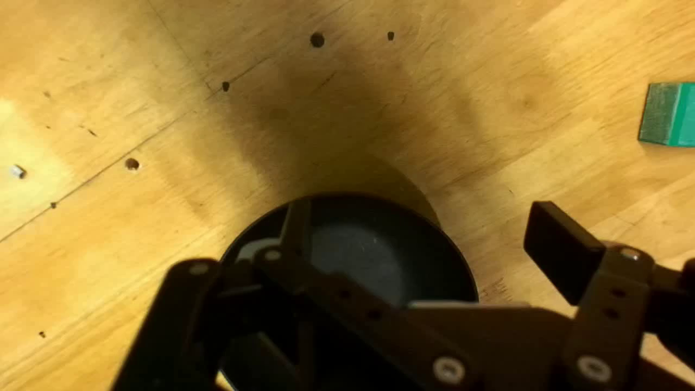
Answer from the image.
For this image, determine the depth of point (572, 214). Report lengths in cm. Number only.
29.4

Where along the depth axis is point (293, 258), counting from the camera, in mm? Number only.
114

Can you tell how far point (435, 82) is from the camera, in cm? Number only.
27.3

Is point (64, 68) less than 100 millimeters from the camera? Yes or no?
No.

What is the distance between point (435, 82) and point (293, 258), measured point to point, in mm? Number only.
200

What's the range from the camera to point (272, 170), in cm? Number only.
28.7

